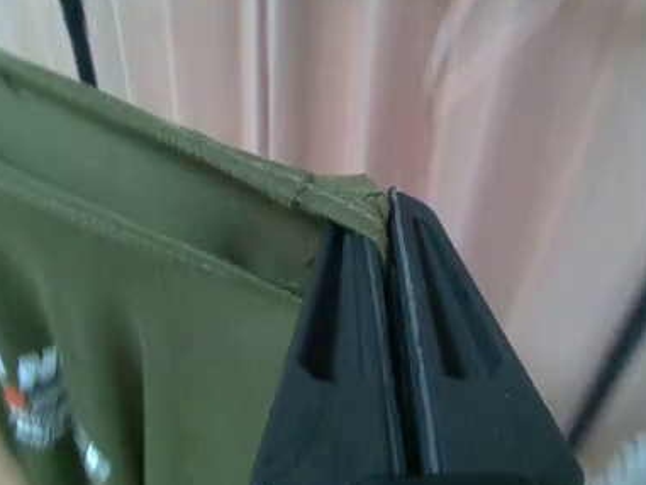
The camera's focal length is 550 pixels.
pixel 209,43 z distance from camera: 35 inches
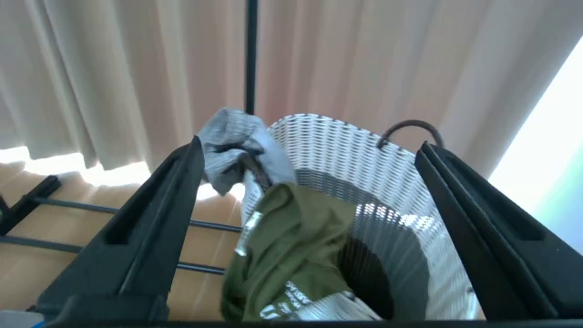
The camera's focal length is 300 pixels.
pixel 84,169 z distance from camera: 40 inches
